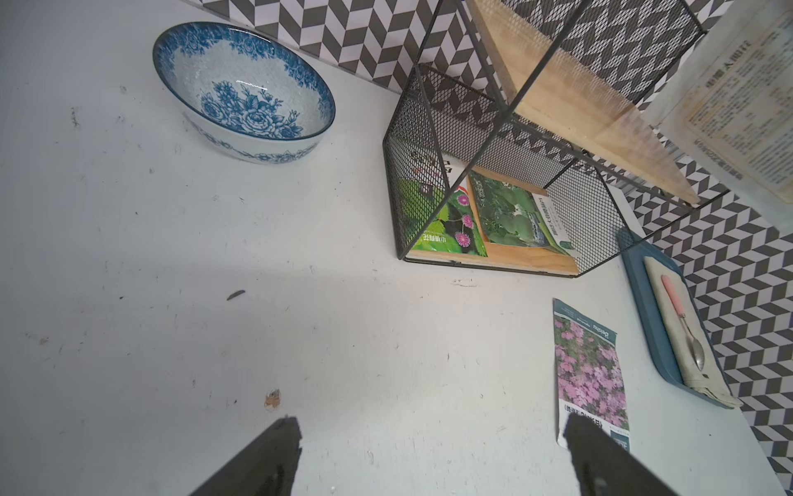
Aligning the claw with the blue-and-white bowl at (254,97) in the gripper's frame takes 5.7 inches to the left and 3.8 inches up.
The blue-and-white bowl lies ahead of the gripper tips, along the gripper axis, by 9.0 inches.
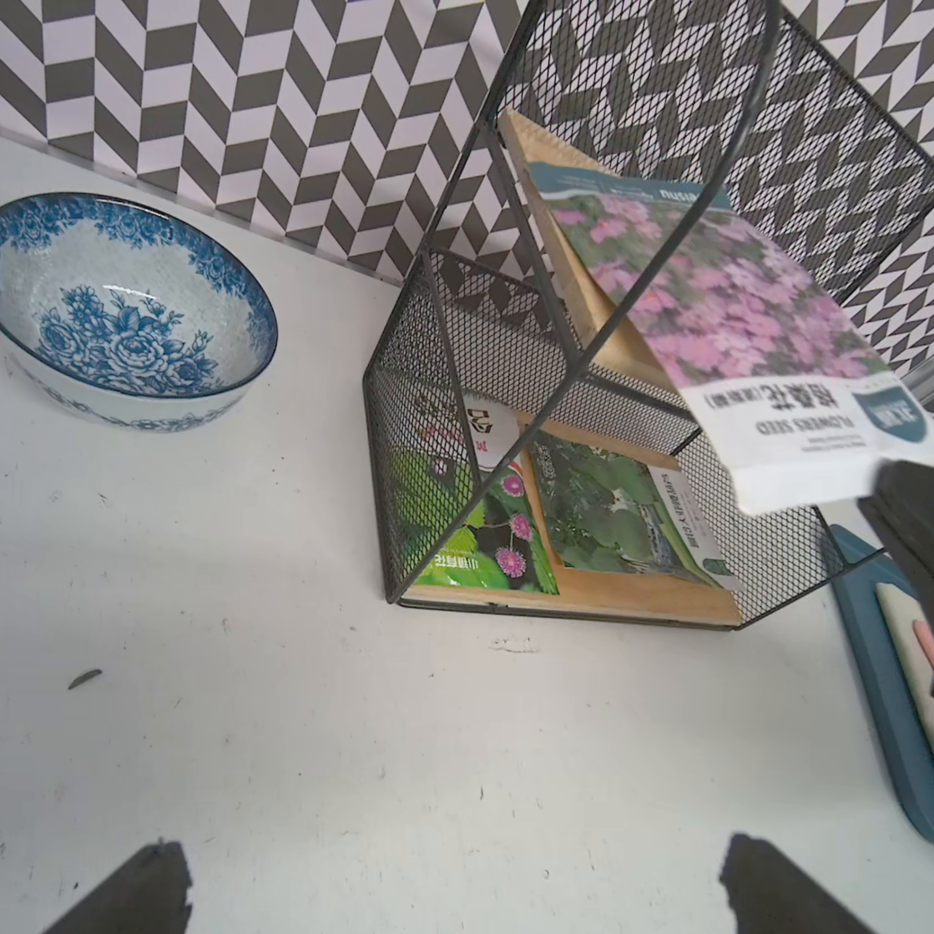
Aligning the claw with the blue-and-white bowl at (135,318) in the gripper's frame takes 5.7 inches to the left and 1.8 inches up.
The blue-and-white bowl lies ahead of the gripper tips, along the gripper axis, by 9.5 inches.
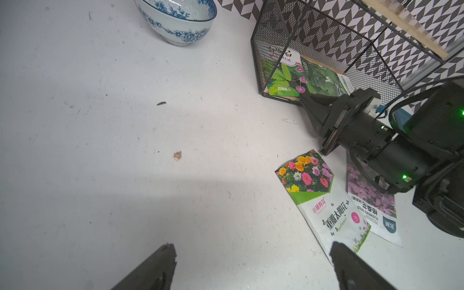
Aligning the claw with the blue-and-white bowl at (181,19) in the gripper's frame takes 3.1 inches to the left and 5.4 inches up.
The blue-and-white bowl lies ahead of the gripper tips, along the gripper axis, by 8.0 inches.
